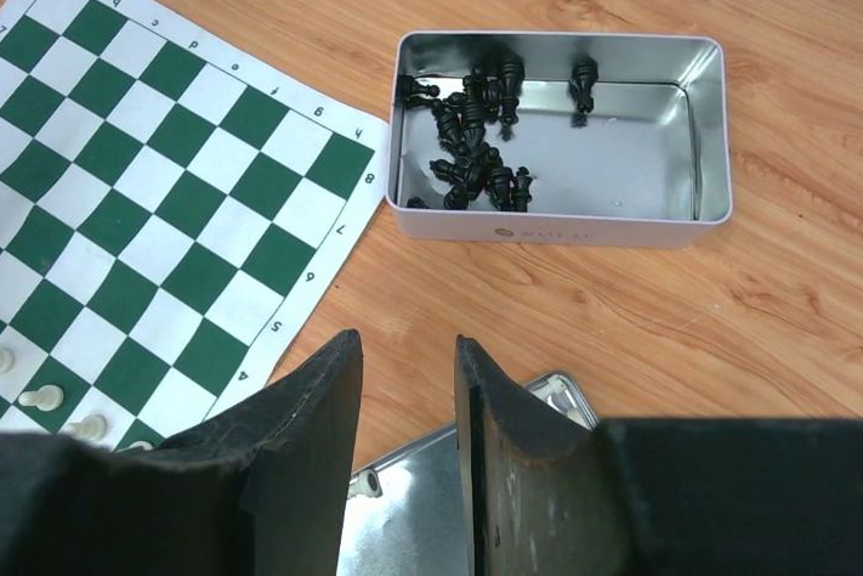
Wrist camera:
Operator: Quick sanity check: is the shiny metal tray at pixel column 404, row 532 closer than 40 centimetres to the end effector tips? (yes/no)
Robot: yes
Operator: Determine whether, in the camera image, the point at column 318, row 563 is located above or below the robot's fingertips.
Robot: The point at column 318, row 563 appears below the robot's fingertips in the camera image.
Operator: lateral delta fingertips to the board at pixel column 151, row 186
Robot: 7.2 inches to the left, approximately.
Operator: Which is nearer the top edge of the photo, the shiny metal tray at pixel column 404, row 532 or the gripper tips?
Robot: The gripper tips are nearer the top of the photo than the shiny metal tray at pixel column 404, row 532.
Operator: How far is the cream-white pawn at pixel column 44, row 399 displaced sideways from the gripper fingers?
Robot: Maybe 9.1 inches to the left.
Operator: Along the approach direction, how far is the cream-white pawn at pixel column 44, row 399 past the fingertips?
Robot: Something like 2.6 inches.
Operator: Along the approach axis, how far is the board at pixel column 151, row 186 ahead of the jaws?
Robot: Around 7.6 inches to go.
